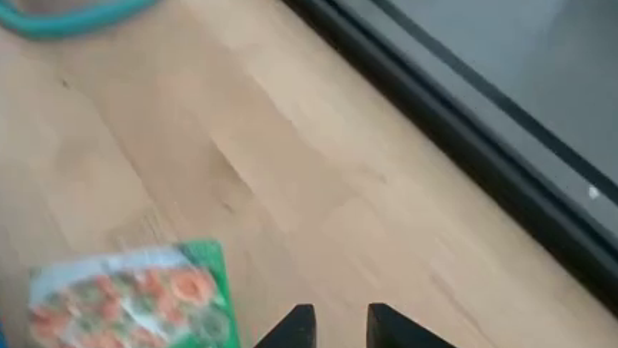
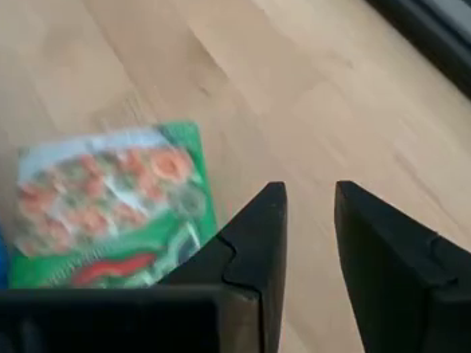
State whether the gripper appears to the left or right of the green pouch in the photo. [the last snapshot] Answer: right
